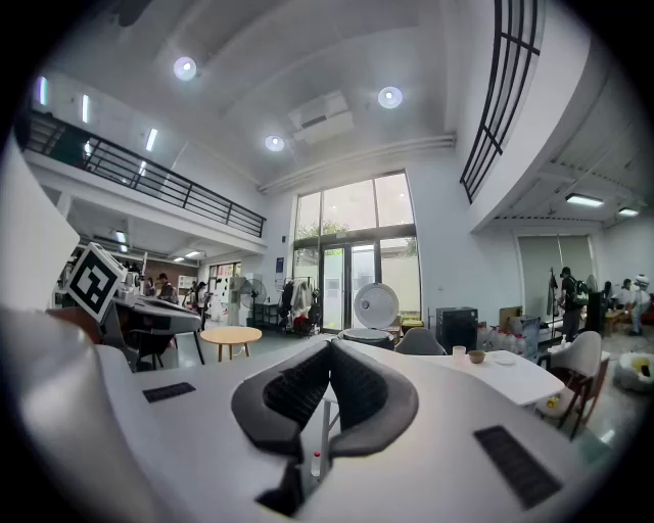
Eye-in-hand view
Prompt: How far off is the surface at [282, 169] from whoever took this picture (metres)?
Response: That's 5.399 metres.

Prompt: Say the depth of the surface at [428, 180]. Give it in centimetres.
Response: Estimated at 375.8 centimetres.

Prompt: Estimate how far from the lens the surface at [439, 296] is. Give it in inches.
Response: The surface at [439, 296] sits about 128.4 inches away.

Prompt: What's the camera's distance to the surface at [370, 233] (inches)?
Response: Looks like 177.9 inches.

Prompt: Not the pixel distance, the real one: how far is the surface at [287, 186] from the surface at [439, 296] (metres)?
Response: I get 6.221 metres.

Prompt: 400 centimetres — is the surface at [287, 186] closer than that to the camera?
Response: no

